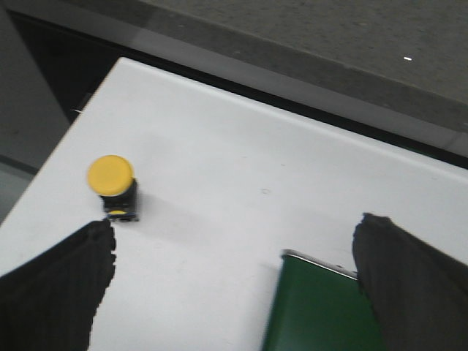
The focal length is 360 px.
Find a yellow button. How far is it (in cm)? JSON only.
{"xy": [111, 172], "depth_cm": 30.6}
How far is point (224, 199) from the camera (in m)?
0.38
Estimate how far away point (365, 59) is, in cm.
36.8
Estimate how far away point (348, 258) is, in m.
0.36
